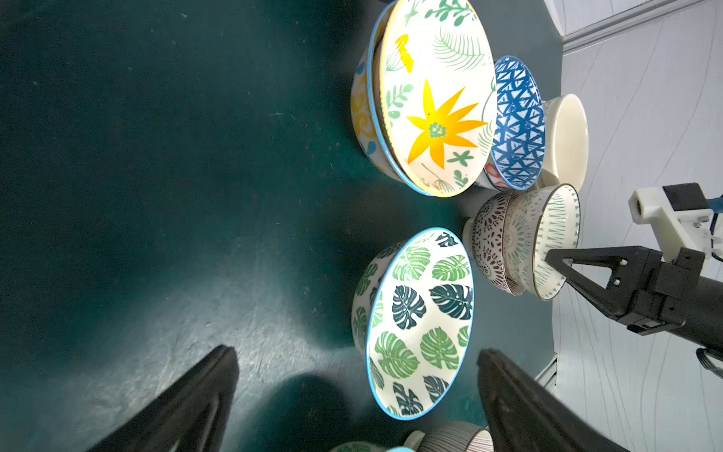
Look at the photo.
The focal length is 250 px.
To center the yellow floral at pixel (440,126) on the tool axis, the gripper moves 0.07 m right and 0.06 m up.
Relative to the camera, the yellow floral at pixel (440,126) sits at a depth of 0.21 m.
